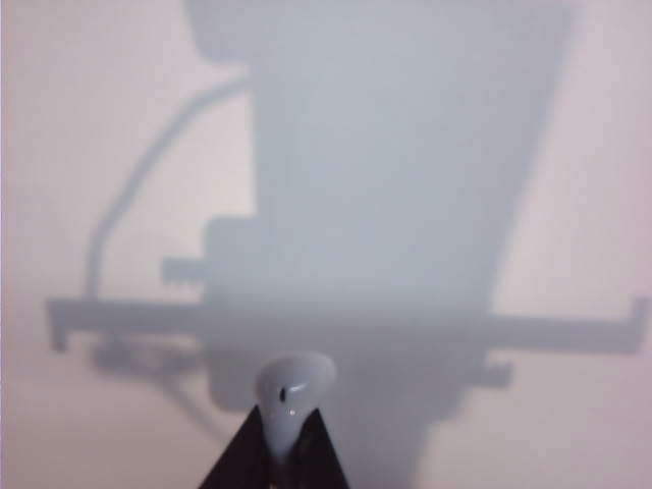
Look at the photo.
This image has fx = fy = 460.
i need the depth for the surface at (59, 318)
Estimated at 14.7cm.
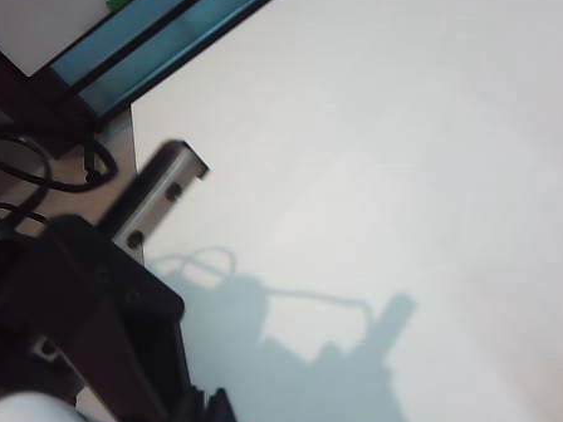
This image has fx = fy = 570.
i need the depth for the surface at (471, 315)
Estimated at 31.5cm.
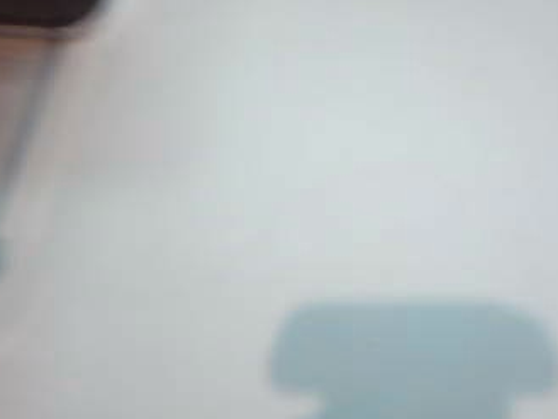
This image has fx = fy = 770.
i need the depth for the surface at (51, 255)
Estimated at 28.3cm.
